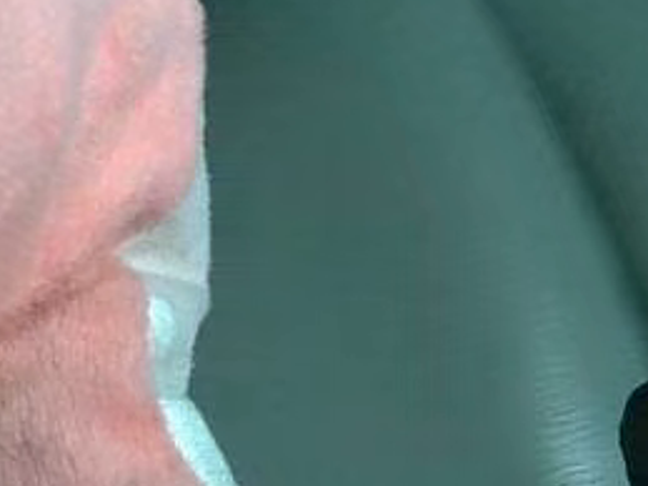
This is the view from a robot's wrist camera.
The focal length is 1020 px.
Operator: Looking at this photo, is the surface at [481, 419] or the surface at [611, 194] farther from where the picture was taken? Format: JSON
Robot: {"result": "surface at [611, 194]"}
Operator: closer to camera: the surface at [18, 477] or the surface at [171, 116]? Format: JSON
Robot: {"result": "surface at [18, 477]"}
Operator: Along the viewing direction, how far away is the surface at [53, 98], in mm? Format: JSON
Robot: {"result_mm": 102}
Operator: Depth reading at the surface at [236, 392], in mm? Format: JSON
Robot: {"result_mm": 175}
